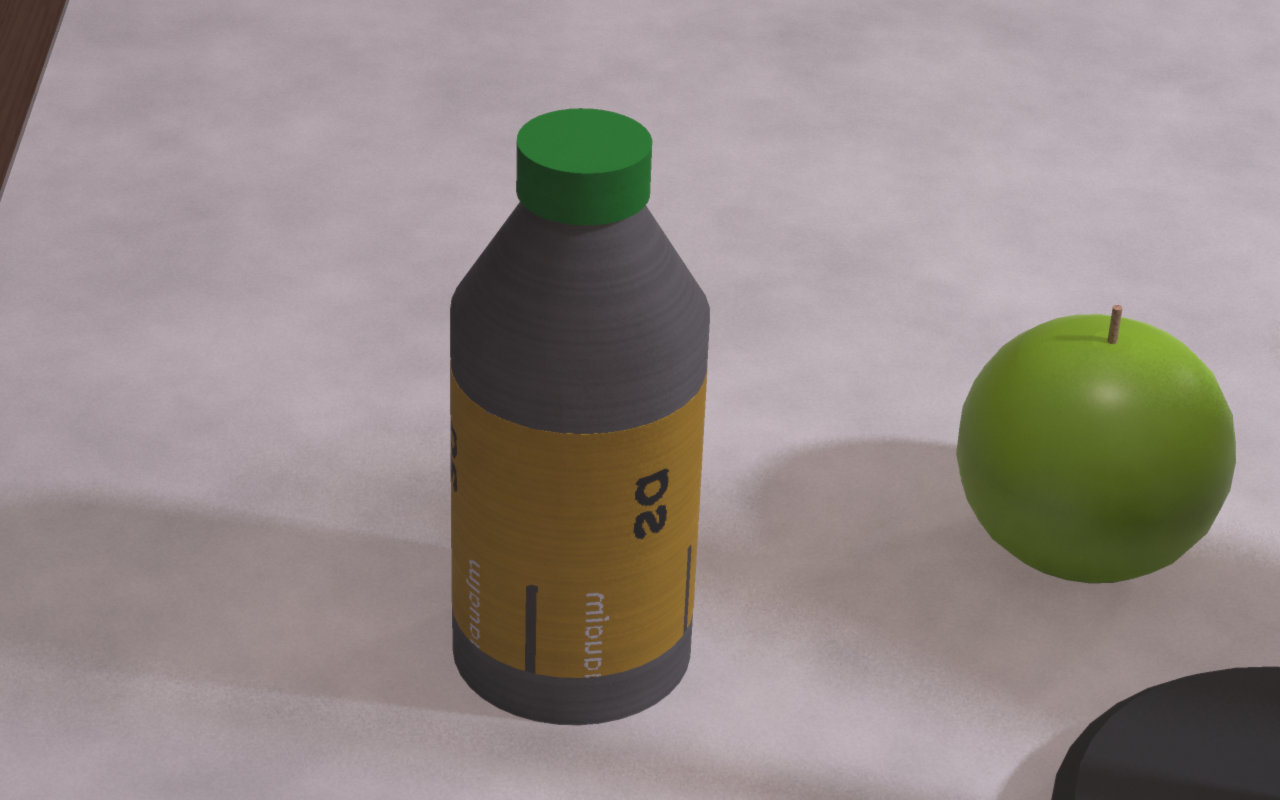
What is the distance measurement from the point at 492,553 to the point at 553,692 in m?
0.04

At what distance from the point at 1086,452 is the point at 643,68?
12.76 inches

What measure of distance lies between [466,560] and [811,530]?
118mm

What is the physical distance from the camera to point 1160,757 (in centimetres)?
61.0

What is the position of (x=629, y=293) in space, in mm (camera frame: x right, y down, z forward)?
(-2, -24, 585)

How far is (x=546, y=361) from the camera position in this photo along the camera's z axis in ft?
1.92

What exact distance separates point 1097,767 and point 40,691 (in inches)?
9.99

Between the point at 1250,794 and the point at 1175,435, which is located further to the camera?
the point at 1175,435

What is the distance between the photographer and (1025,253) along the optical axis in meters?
0.83

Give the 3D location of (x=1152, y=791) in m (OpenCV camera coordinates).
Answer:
(0.116, 0.089, 0.601)

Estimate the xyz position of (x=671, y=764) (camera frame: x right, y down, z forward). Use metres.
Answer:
(0.007, 0.087, 0.630)

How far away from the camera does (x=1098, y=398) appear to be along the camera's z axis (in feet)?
2.15

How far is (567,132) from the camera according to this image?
0.59 meters

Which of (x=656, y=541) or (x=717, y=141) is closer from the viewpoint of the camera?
(x=656, y=541)

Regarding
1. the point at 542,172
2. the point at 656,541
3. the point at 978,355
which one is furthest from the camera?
the point at 978,355

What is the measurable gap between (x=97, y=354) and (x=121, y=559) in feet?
0.33

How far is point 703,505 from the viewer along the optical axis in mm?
716

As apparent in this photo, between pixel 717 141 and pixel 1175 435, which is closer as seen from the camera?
pixel 1175 435

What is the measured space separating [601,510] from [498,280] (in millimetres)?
58

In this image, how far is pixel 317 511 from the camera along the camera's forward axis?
27.87 inches

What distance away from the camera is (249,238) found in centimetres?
82.4

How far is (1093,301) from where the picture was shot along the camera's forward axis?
31.89 inches

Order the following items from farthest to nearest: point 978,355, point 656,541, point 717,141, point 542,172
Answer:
point 717,141 > point 978,355 > point 656,541 > point 542,172
